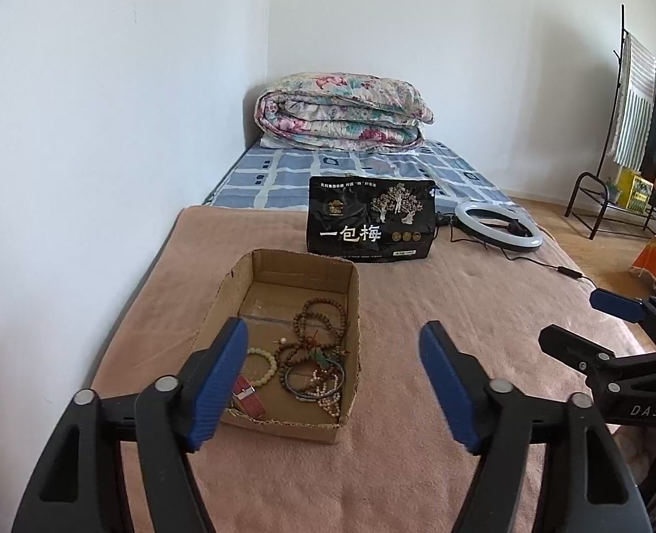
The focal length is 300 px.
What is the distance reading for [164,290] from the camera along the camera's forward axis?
1.464ft

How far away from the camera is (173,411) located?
6.9cm

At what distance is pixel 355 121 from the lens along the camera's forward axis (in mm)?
1146

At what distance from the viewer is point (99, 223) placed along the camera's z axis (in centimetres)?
34.1

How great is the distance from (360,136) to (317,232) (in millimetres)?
820

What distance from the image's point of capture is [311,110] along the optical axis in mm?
1095

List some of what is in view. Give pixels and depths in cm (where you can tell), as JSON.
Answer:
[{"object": "black snack bag", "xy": [371, 219], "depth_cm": 53.4}, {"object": "shallow cardboard box", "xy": [350, 339]}, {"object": "ring light", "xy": [497, 226]}, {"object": "cream bead bracelet", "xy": [264, 364]}, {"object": "folded floral quilt", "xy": [342, 114], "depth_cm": 112.0}, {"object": "clothes rack", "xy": [645, 132]}]

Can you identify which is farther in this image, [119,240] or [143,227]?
[143,227]

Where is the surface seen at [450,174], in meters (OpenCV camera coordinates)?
(0.485, -0.359, 1.097)

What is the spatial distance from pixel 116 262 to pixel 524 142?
2.210m

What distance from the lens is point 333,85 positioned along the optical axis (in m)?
1.036

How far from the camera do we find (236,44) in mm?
805

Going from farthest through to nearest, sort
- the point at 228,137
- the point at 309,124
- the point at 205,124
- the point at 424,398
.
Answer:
the point at 309,124
the point at 228,137
the point at 205,124
the point at 424,398

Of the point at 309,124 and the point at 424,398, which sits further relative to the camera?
the point at 309,124

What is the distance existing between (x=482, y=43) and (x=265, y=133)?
4.581 feet

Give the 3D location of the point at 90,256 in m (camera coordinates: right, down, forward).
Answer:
(-0.325, -0.007, 0.324)

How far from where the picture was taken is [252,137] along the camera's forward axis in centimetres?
127.5

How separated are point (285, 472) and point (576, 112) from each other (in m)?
2.530
